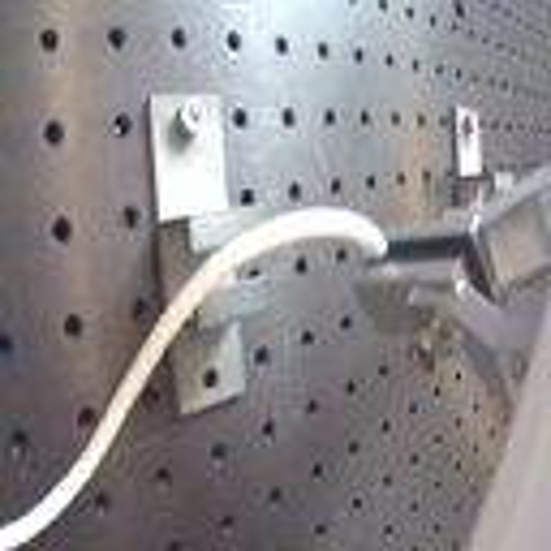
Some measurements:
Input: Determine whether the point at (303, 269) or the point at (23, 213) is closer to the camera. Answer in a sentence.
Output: Between the point at (303, 269) and the point at (23, 213), the lens is nearest to the point at (23, 213).
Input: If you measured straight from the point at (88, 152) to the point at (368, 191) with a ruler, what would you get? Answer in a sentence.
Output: Measured point to point, the point at (88, 152) and the point at (368, 191) are 13.1 centimetres apart.
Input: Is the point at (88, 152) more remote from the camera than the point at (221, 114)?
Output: no
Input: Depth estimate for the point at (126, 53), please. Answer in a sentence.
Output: The z-distance from the camera to the point at (126, 53) is 14.3 centimetres.
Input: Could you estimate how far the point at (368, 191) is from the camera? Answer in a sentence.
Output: The point at (368, 191) appears at a camera distance of 21.5 centimetres.
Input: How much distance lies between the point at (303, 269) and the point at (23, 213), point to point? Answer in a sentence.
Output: The segment joining the point at (303, 269) and the point at (23, 213) has a length of 11.6 centimetres.
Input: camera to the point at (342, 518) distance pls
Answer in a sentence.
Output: The point at (342, 518) is at a depth of 21.1 centimetres.
